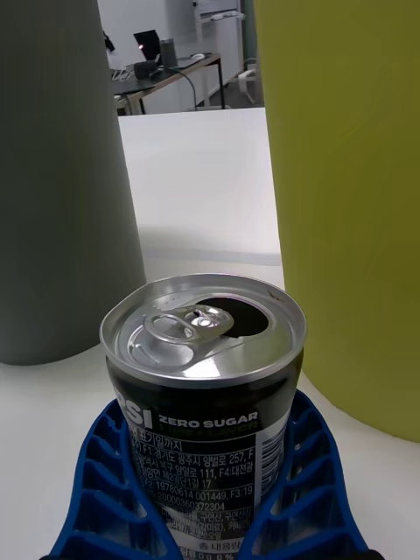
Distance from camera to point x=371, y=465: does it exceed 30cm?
no

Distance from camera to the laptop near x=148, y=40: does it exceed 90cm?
yes

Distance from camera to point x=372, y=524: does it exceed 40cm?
no

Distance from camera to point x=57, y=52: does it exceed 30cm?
no

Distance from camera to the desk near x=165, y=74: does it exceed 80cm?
yes

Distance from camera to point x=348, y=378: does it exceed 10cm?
yes

